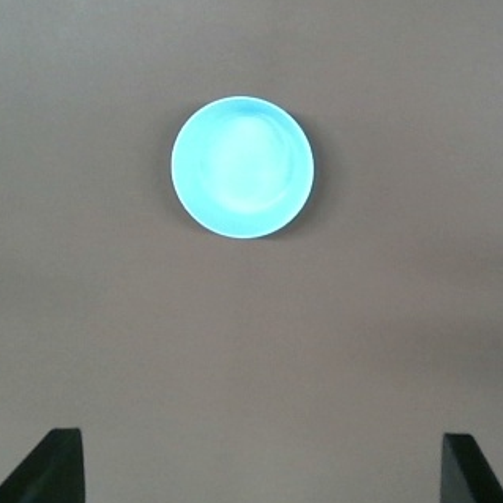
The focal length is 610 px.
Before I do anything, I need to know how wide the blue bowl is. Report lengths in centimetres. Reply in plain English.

About 12.1 cm, judging by the image.

